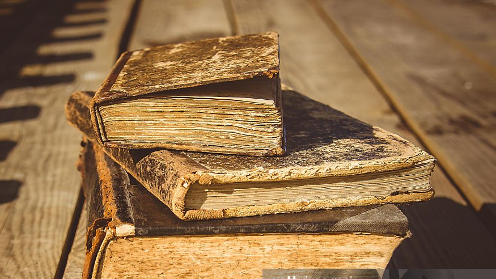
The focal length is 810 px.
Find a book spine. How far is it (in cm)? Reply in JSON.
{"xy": [140, 163], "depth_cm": 37.9}
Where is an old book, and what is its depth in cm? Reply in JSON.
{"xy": [286, 179], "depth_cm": 35.5}
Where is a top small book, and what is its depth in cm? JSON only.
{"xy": [195, 98], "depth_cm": 36.9}
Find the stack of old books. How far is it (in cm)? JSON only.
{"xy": [234, 210], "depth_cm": 36.0}
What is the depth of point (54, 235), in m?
0.470
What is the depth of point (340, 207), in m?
0.369
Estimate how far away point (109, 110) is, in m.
0.370
